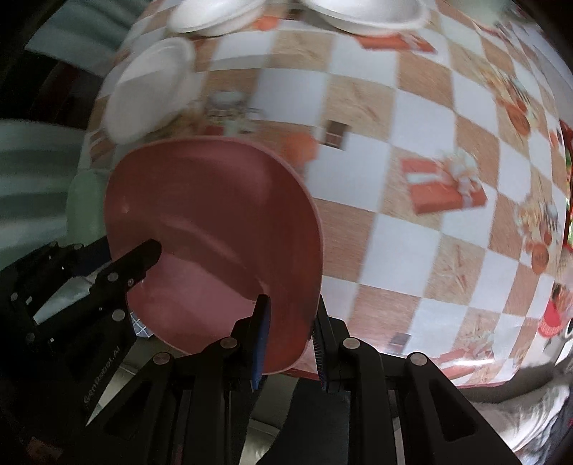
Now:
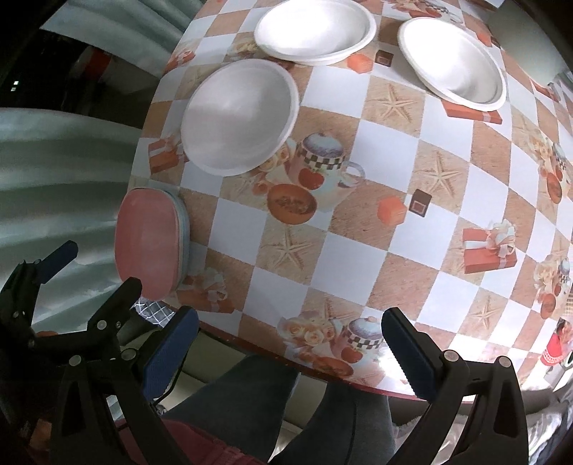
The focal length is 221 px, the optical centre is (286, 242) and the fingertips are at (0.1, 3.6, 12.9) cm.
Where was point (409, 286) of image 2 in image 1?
[338, 236]
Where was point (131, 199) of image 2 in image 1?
[74, 187]
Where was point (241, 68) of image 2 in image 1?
[153, 51]
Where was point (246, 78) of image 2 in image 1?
[158, 58]
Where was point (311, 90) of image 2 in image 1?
[219, 56]
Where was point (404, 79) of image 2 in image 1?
[313, 27]
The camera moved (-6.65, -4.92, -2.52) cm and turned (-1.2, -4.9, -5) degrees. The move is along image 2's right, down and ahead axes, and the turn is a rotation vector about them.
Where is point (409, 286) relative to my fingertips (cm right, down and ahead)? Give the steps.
Same point in image 1: (338, 236)
Lens distortion: too large to triangulate
Depth ≈ 19.6 cm
Right of the camera ≈ 12.4 cm
Down from the camera ≈ 4.5 cm
From the fingertips = (right, down, depth) − fingertips = (12.4, 4.5, 19.6) − (0.1, 3.6, 12.9) = (12.3, 0.9, 6.7) cm
Is that point where the fingertips would close? no
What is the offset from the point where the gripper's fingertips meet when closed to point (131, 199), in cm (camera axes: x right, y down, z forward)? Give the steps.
Same point in image 1: (74, 187)
Lens distortion: too large to triangulate
Depth ≈ 23.7 cm
Right of the camera ≈ -20.7 cm
Down from the camera ≈ -5.7 cm
From the fingertips = (right, down, depth) − fingertips = (-20.7, -5.7, 23.7) − (0.1, 3.6, 12.9) = (-20.8, -9.3, 10.8) cm
Is that point where the fingertips would close? no
